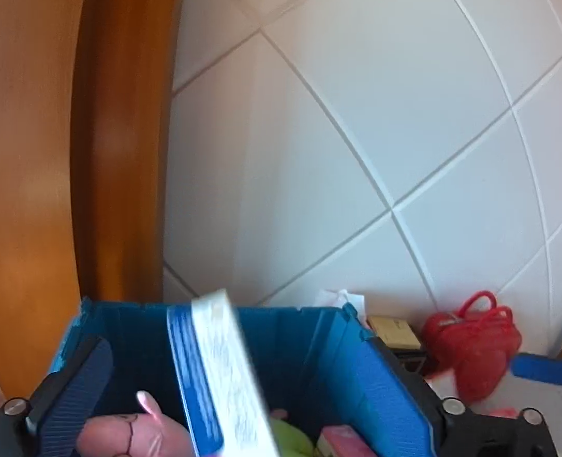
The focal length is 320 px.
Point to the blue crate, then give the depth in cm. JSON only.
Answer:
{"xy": [344, 360], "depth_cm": 44.3}

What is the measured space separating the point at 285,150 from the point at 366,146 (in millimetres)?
154

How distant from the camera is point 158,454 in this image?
0.710 feet

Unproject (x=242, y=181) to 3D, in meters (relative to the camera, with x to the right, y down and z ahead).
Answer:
(-0.067, -0.083, 0.560)

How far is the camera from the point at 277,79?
510 mm

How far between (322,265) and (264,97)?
34.0 centimetres

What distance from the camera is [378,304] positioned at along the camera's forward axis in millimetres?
683

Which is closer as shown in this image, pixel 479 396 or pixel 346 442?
pixel 346 442

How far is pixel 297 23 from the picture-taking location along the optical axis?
48.0 centimetres

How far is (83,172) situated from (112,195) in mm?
59

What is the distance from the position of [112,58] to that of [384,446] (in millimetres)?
630

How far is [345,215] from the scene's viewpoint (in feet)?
1.991

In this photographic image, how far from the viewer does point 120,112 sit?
0.389 meters

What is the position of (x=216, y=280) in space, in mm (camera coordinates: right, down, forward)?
(-127, 102, 613)

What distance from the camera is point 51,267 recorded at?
39.6 cm

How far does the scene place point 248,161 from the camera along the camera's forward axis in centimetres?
54.9

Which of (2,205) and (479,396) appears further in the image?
(479,396)
